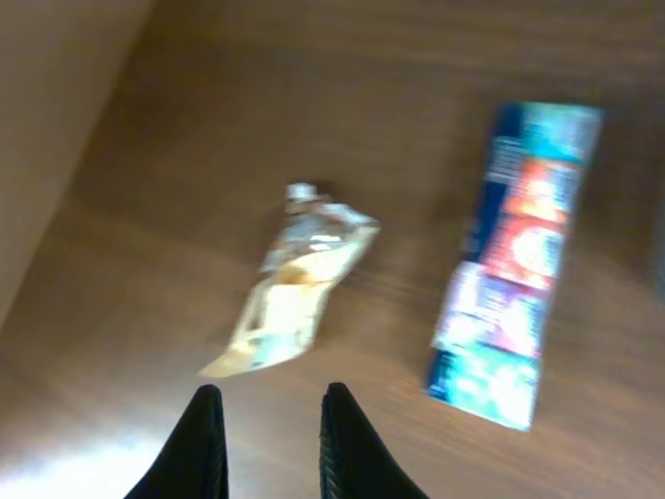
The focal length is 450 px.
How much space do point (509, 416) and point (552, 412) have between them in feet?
0.22

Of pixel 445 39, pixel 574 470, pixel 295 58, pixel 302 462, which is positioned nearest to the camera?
pixel 574 470

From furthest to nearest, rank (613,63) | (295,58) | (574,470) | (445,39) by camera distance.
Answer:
(295,58) > (445,39) > (613,63) > (574,470)

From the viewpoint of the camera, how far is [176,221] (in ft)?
1.74

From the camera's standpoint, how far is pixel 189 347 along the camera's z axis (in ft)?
1.58

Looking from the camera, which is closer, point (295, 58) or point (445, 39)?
point (445, 39)

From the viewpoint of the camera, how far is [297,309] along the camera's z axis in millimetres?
397

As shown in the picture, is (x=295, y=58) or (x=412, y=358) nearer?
(x=412, y=358)

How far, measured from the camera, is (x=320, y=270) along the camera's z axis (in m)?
0.41

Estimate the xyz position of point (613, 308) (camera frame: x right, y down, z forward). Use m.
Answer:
(0.235, 0.050, 0.396)

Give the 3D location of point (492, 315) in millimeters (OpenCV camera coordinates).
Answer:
(123, 51, 360)

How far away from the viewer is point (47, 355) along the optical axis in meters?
0.52

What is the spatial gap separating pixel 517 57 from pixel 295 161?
10.05 inches

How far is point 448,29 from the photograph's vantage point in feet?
1.67

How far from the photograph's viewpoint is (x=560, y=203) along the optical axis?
0.37m

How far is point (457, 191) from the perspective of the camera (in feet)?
1.50

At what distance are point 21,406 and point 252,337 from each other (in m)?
0.32

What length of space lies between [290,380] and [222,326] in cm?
9.6

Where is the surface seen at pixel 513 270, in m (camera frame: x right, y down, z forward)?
(0.142, 0.017, 0.367)

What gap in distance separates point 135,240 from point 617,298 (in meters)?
0.51

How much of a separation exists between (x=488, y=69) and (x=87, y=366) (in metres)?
0.56

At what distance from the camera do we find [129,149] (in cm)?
58.1

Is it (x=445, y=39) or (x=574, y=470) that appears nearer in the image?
(x=574, y=470)
